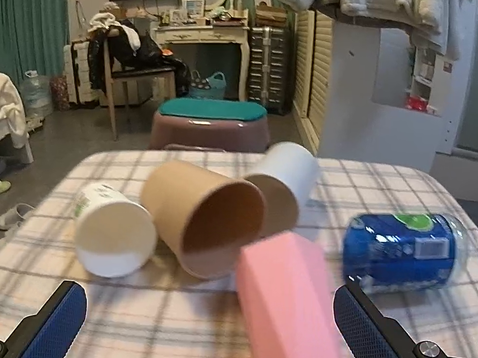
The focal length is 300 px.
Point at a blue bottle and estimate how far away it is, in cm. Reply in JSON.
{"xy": [393, 253], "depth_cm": 19.6}
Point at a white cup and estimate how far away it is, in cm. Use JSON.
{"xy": [115, 229], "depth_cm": 24.5}
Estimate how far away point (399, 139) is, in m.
1.168
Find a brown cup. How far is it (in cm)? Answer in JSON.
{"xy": [208, 238], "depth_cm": 29.6}
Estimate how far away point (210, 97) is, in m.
1.945
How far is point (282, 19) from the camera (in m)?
1.979
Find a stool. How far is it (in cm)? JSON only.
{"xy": [224, 124], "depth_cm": 76.3}
